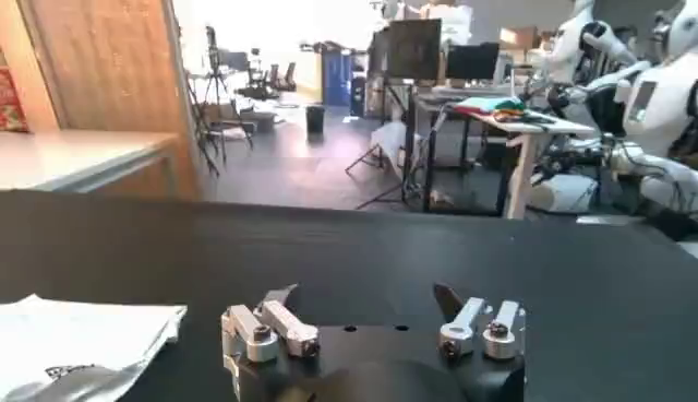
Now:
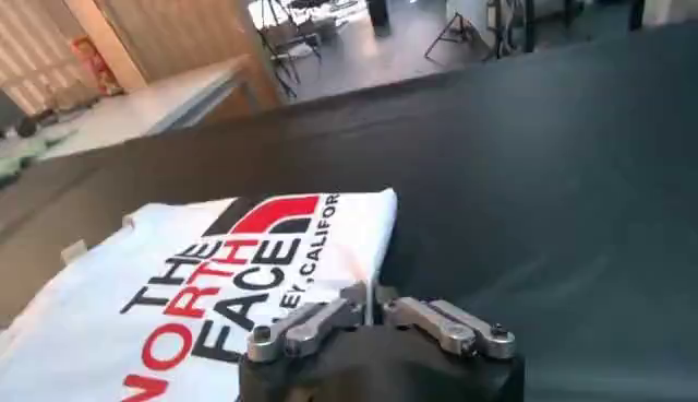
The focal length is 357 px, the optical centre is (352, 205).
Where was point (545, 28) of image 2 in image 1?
[445, 177]
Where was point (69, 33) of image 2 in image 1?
out of view
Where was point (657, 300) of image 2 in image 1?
out of view
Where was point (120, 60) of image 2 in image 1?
[37, 99]
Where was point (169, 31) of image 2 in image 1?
[104, 90]
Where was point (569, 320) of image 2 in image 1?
out of view
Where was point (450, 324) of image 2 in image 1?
on the gripper
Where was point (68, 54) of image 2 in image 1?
out of view
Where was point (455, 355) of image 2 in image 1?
on the gripper
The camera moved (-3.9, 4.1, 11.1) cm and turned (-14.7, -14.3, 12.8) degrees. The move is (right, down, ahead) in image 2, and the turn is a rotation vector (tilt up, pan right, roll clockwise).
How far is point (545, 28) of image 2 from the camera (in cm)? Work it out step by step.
In image 1: (445, 177)
Lens distortion: small
Without the rotation = (445, 177) rotated by (14.7, 14.3, -12.8) degrees = (537, 37)
Disparity in y = 37 - 28 = 9 px, too small to triangulate
Estimated depth ~ 310.3 cm
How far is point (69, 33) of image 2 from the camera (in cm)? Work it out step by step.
In image 1: out of view, so can't triangulate
Estimated depth ~ 160.9 cm
